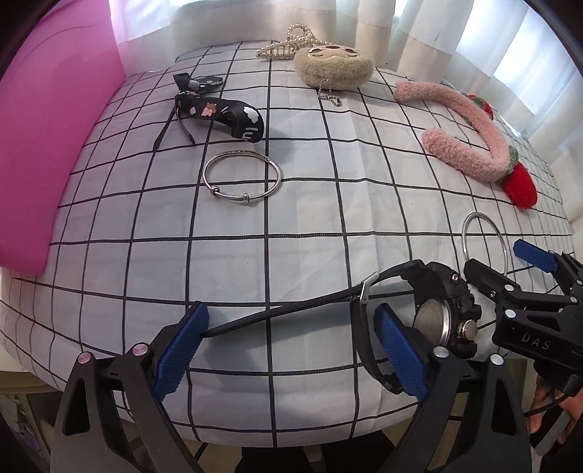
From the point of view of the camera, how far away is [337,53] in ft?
0.479

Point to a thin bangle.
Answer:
(242, 174)

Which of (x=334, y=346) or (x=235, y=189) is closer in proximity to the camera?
(x=334, y=346)

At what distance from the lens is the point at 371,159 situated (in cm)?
15.4

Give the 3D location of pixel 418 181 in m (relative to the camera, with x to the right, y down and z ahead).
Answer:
(0.101, -0.049, 0.153)

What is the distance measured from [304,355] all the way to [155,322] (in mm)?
88

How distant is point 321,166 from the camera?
14.8 cm

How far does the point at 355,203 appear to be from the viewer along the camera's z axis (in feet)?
0.459

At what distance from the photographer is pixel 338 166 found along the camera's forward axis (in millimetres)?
149

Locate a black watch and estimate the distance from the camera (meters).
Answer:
[437, 316], 0.090 meters

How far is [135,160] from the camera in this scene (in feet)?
0.469

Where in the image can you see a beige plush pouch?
(333, 71)

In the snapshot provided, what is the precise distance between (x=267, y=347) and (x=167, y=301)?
63mm

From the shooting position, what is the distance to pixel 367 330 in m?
0.110

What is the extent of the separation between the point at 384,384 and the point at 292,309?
7.1 cm

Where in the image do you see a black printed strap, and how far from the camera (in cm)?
(222, 116), 13.2 cm

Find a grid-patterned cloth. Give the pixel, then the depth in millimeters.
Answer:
(291, 254), 127 millimeters

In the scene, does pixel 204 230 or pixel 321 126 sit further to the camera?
pixel 321 126

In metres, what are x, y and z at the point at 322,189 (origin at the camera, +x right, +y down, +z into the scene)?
(0.020, -0.035, 0.142)

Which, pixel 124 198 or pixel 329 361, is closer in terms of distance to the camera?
pixel 329 361

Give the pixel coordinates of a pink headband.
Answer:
[473,127]

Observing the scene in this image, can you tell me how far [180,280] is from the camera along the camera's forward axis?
0.117 m

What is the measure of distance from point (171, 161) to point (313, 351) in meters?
0.162
